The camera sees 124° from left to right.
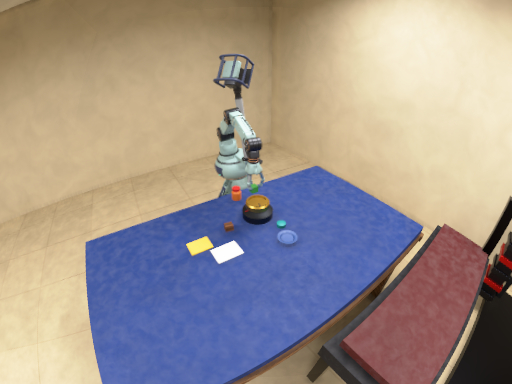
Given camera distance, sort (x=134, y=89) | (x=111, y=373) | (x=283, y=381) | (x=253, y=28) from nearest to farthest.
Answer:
(x=111, y=373)
(x=283, y=381)
(x=134, y=89)
(x=253, y=28)

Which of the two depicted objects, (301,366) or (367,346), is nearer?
(367,346)

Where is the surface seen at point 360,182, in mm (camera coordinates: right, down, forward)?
(1548, -141, 3260)

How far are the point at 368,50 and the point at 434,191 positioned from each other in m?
1.944

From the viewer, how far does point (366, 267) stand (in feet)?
3.632

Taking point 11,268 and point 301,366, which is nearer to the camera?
point 301,366

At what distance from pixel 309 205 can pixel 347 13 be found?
9.128 ft

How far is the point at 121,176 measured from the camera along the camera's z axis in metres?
3.494

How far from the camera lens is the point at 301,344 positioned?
0.841 metres

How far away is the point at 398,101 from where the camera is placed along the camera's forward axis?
7.703 ft

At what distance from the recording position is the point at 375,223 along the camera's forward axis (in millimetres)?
1414

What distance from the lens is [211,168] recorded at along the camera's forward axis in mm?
3834

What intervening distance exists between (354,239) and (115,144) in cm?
354.6

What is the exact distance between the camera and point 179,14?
2.781m

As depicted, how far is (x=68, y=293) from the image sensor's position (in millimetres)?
1620

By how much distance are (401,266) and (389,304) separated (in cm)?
136.3

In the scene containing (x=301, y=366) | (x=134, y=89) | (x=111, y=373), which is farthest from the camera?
(x=134, y=89)

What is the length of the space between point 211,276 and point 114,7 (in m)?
3.713

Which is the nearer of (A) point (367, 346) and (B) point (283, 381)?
(A) point (367, 346)

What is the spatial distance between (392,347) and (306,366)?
2.620 ft

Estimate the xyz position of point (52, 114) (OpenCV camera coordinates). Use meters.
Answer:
(-2.971, -1.132, 2.405)

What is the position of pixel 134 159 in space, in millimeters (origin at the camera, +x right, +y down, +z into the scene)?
(-2001, -535, 3509)

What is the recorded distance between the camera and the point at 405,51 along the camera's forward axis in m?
2.004
